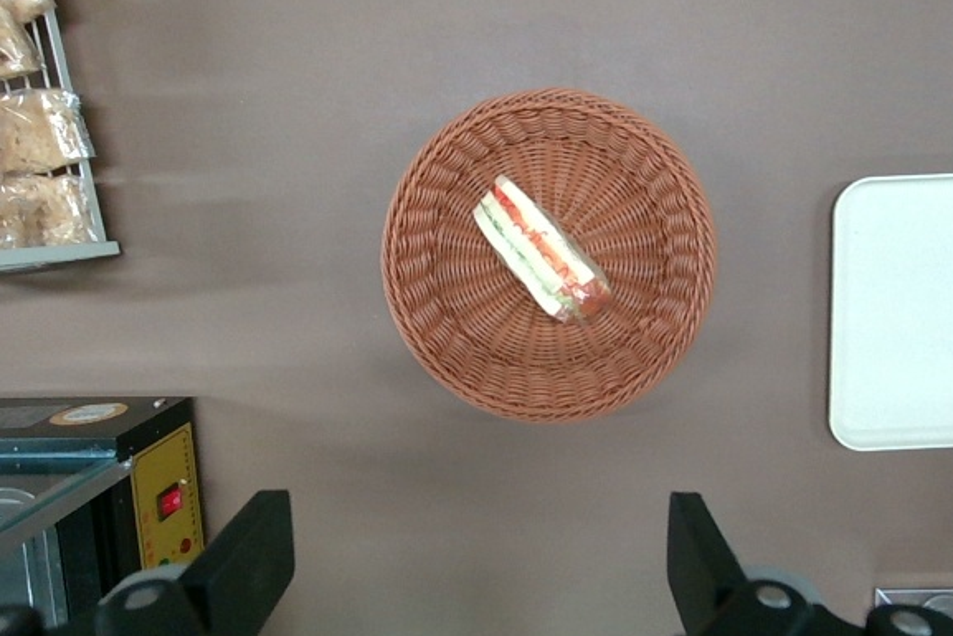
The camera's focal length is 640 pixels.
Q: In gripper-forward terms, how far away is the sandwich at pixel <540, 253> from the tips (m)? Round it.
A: The approach depth from the fingertips to the sandwich at pixel <540, 253> is about 0.36 metres.
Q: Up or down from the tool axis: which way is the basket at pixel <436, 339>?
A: To aim directly at the basket at pixel <436, 339>, the end effector must shift, in its own frame, down.
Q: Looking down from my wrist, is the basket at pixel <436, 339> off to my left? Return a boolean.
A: true
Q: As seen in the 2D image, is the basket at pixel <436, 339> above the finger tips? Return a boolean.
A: True.
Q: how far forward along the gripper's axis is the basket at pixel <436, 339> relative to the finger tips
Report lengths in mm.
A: The basket at pixel <436, 339> lies ahead of the gripper tips, along the gripper axis, by 436 millimetres.
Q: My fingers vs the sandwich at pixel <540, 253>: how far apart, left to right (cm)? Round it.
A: Measured left/right from the fingertips, the sandwich at pixel <540, 253> sits 2 centimetres to the right.
